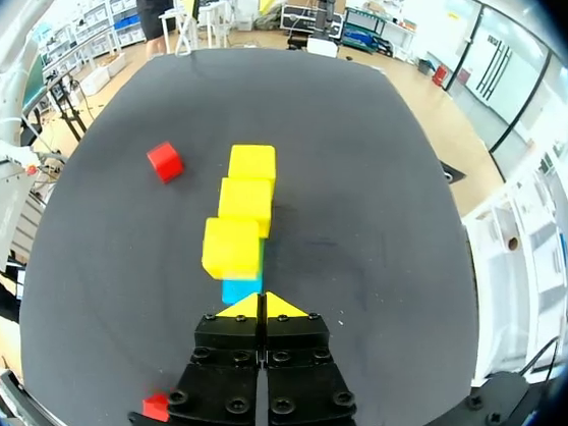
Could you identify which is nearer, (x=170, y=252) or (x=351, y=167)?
(x=170, y=252)

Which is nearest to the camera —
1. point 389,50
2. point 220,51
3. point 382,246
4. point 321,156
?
point 382,246

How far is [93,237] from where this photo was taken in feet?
0.60

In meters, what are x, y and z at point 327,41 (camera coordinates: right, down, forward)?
(0.487, -1.812, 1.707)

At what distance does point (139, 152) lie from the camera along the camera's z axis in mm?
247

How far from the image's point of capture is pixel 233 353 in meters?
0.07

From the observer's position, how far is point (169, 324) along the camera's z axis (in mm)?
159

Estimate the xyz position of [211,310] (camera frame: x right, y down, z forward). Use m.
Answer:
(-0.065, 0.088, 0.172)

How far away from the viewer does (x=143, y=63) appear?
1.95 meters

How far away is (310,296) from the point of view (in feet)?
0.62

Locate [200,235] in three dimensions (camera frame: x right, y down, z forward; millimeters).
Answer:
(-84, 23, 203)

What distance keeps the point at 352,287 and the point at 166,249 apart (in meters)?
0.19

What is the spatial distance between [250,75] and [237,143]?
205 mm

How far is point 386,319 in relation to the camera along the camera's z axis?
0.594ft

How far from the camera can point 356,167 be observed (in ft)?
0.88

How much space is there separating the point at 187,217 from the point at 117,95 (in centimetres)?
40.2

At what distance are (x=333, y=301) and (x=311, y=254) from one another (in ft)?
0.17

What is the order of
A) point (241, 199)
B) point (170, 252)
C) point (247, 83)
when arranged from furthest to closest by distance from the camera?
point (247, 83), point (170, 252), point (241, 199)

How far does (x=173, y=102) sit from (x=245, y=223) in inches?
12.47

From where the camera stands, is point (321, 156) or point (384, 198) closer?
point (384, 198)

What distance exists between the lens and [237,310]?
0.09 metres

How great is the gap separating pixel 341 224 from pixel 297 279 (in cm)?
7.6

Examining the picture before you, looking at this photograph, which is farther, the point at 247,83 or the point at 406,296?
the point at 247,83
